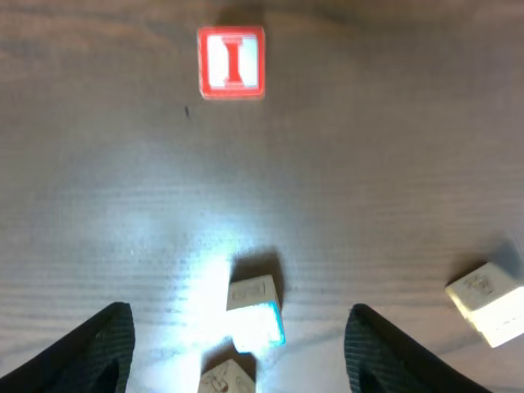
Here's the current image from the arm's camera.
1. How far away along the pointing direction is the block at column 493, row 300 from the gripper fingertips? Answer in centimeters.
7.8 cm
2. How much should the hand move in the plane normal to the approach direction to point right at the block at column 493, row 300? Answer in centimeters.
14.2 cm to the right, then 6.4 cm down
